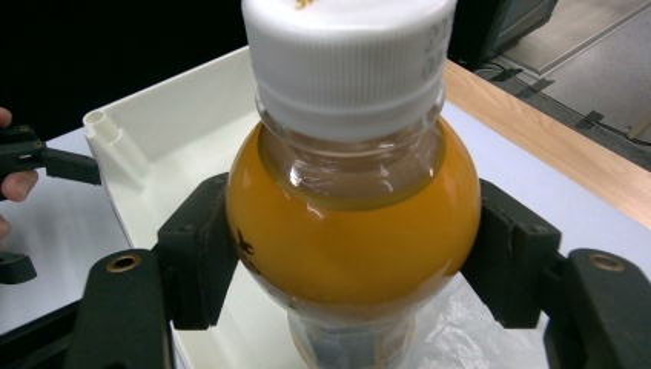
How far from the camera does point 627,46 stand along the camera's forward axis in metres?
1.630

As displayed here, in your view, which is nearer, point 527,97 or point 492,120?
point 492,120

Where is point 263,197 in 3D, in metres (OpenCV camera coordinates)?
(-0.013, 0.003, 0.072)

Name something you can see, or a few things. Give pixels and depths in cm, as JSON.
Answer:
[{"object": "bottle", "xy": [353, 231], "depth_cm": 6.6}, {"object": "ridged white plastic cap", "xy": [349, 59], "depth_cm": 4.6}]

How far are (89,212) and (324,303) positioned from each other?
1.168 ft

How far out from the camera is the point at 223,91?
14.41 inches

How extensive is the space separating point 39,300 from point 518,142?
20.05 inches

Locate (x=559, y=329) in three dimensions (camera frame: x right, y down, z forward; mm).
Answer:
(47, 29, 67)

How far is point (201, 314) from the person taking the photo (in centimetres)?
7.4

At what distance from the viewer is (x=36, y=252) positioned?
1.025ft

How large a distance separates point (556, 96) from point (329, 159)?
5.717ft

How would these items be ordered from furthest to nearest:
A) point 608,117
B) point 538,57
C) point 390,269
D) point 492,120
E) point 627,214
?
point 538,57
point 608,117
point 492,120
point 627,214
point 390,269

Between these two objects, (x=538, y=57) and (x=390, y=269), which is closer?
(x=390, y=269)

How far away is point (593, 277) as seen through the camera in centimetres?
6.1

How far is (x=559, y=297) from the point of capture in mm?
67

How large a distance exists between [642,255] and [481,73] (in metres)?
1.478

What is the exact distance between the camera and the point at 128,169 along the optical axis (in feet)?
1.066

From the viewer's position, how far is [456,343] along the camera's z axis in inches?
9.61
